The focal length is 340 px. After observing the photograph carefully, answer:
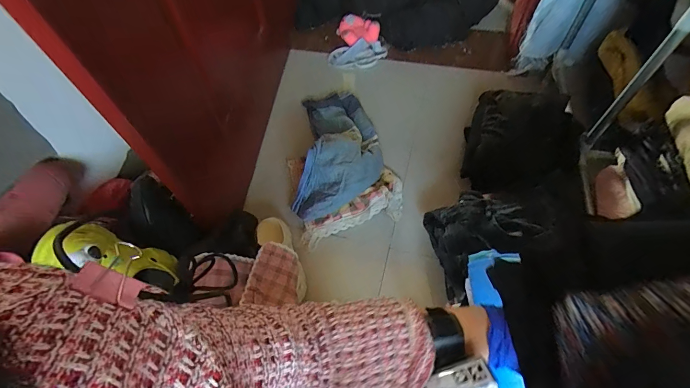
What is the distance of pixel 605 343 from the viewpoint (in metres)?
0.245

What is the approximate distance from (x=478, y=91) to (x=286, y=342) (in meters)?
1.228

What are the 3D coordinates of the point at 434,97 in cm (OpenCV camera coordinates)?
(34.0, -36.8, 130.0)

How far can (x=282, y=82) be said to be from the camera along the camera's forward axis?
4.630 feet

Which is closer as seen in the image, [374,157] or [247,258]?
[247,258]

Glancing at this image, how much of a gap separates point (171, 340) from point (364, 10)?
1.354m

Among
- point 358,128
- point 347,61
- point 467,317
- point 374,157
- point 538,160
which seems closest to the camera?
point 467,317

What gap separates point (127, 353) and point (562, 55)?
4.425ft

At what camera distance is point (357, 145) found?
0.997 metres

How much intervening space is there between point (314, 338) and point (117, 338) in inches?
7.02

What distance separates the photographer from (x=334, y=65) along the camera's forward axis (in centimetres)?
130.1

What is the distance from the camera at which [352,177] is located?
0.945m

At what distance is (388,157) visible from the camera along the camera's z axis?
58.39 inches

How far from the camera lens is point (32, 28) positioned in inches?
18.28

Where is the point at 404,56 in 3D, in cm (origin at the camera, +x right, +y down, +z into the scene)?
(24.3, -56.4, 140.3)

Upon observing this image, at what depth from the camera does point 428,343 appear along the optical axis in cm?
33.6

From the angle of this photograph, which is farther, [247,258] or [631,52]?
[631,52]

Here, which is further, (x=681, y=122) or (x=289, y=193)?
(x=289, y=193)

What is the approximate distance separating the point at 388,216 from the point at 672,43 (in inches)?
26.93

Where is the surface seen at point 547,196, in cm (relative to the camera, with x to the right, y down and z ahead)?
(49.1, 0.6, 82.8)

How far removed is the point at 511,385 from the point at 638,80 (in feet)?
2.240

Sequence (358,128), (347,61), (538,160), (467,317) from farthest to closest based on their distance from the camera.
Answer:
(347,61) > (358,128) > (538,160) > (467,317)

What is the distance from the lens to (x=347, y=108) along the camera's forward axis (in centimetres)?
116.5
